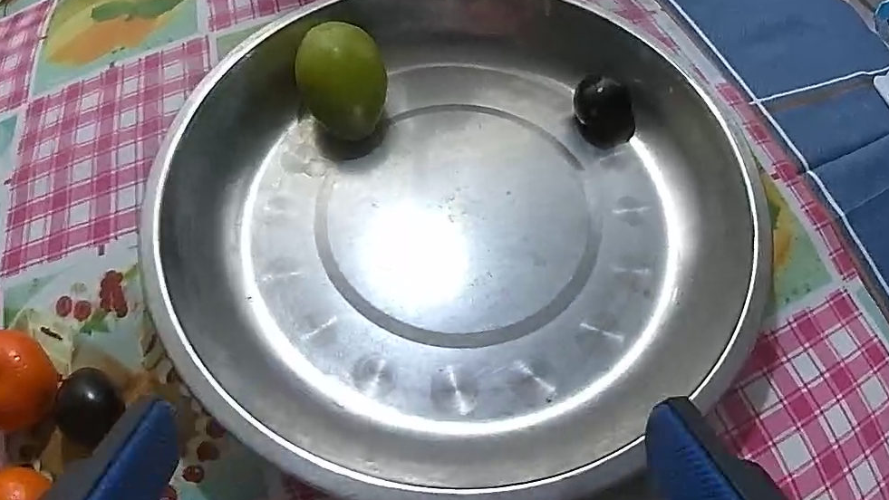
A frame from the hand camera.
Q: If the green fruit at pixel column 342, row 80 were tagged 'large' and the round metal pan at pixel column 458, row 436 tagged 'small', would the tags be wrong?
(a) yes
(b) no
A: (a) yes
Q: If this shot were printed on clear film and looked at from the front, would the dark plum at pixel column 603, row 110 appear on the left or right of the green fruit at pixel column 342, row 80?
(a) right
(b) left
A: (a) right
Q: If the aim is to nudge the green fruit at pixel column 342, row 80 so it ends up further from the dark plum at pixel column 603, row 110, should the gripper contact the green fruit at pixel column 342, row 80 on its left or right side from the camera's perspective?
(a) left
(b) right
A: (b) right
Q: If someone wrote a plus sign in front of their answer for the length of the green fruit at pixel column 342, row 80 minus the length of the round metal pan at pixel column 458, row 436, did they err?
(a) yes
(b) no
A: (a) yes
